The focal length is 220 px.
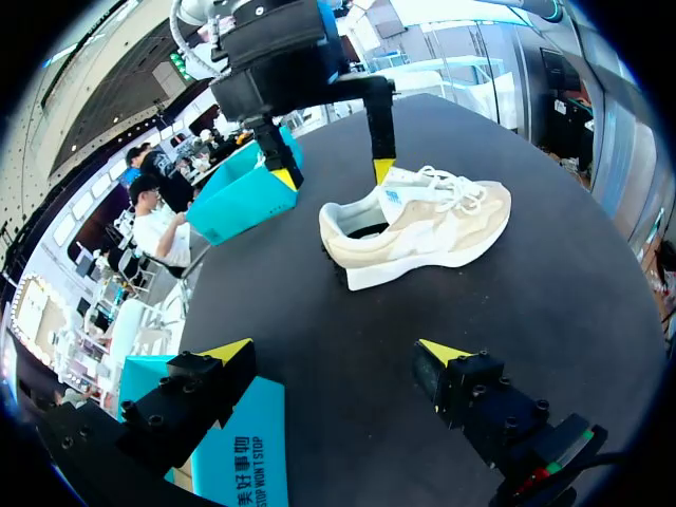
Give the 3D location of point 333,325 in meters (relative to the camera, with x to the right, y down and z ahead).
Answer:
(-0.004, 0.094, 0.303)

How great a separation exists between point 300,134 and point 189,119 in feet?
17.45

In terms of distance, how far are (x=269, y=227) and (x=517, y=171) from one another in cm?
58.5

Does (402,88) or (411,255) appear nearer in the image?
(411,255)

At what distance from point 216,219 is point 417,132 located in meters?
0.63

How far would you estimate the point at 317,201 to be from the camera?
517 millimetres

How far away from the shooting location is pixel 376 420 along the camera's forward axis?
201mm

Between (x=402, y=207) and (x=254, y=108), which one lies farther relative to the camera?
(x=402, y=207)

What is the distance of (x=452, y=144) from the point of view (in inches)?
17.76

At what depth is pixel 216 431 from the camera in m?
0.14

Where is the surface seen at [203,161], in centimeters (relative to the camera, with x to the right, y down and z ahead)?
(-150.6, -111.2, 204.0)

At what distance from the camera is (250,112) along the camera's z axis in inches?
3.42

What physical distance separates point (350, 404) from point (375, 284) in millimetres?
164

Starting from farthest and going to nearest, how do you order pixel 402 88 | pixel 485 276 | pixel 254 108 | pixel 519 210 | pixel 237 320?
pixel 402 88, pixel 237 320, pixel 519 210, pixel 485 276, pixel 254 108

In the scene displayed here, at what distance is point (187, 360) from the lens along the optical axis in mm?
66

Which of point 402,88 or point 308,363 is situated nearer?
point 308,363

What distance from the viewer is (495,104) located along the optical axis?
1.17 metres

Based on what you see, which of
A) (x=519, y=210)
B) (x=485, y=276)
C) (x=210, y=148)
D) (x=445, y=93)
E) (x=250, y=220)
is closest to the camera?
(x=485, y=276)

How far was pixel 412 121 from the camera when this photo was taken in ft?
2.01

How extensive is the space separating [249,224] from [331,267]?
319 millimetres

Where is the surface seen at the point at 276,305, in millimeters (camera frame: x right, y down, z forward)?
(-103, 81, 370)

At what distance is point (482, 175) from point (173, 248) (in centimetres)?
170.4

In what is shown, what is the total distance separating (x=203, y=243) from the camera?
1401 millimetres
